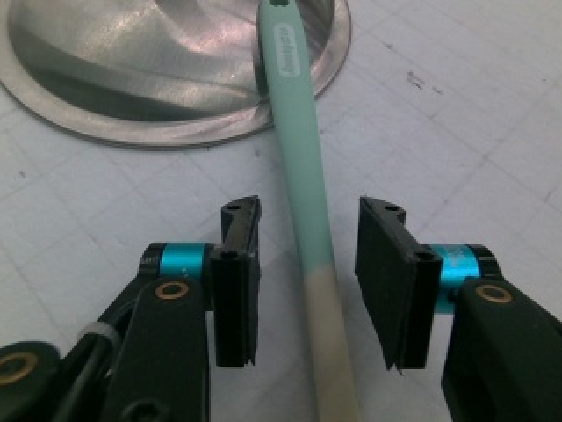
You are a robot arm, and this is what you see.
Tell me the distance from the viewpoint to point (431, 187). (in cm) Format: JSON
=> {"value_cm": 13.1}
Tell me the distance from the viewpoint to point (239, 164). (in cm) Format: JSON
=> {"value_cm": 12.9}
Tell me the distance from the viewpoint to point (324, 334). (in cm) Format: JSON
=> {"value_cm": 9.8}
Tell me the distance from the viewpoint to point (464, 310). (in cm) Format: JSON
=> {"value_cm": 6.6}
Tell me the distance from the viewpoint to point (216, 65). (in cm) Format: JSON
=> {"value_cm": 14.2}
